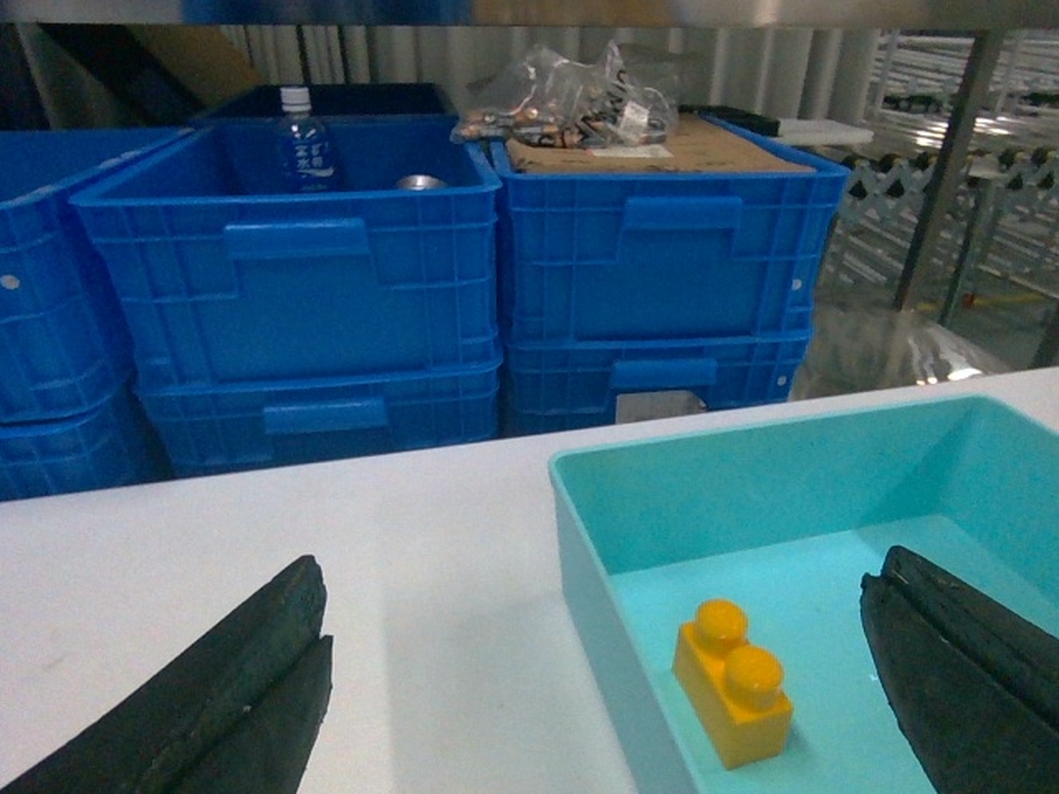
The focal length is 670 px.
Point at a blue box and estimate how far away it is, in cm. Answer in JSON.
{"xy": [249, 282], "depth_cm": 52.4}
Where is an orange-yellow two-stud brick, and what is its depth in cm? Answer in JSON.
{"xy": [730, 677], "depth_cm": 30.9}
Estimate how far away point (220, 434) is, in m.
0.585
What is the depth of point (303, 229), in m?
0.496
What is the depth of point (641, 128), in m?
0.771
